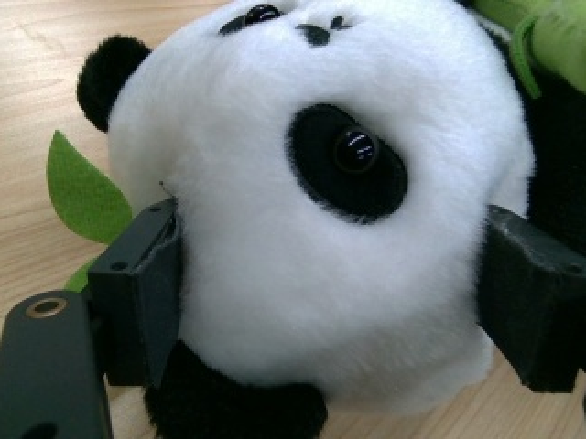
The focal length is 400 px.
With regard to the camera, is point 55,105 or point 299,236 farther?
point 55,105

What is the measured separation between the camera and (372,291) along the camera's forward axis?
0.093 meters

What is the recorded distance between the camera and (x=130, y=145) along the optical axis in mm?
103

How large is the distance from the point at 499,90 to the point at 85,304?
10.6 centimetres

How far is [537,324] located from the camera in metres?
0.070

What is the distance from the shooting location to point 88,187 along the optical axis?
0.127 meters

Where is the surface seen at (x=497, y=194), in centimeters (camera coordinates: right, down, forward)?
(4.5, -0.5, 8.9)

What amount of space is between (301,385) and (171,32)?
9.03 inches

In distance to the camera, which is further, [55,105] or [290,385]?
[55,105]

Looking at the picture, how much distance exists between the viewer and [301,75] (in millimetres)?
95

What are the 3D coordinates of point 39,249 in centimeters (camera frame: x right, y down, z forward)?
(-9.3, 1.1, 14.2)

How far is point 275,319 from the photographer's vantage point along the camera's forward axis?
0.310 ft

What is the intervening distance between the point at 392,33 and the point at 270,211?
0.173 feet

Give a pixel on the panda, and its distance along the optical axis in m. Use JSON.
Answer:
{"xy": [325, 209], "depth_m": 0.095}

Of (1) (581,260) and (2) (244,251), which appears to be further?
(2) (244,251)

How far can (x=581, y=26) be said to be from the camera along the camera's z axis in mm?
91

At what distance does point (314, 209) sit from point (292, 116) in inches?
0.89

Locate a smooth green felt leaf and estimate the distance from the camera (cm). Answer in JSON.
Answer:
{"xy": [81, 192], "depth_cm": 12.8}

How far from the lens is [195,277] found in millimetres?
87
